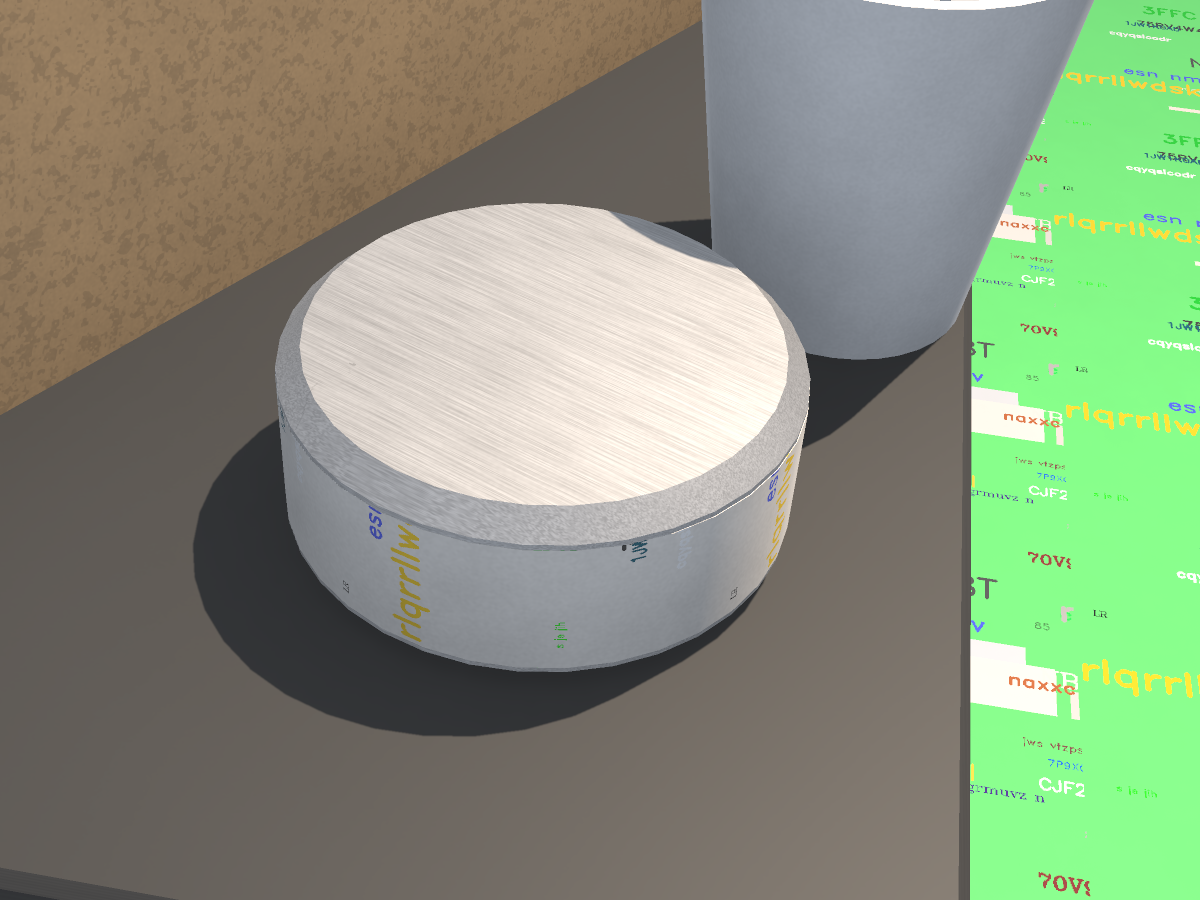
Is it the point at (1124,502) or the can at (540,435) that's closer to the camera? Answer: the can at (540,435)
Which is nearer to the camera, would you say: the point at (717,3) or the point at (687,7)? Answer: the point at (717,3)
depth of the point at (975,293) Answer: 1616 millimeters
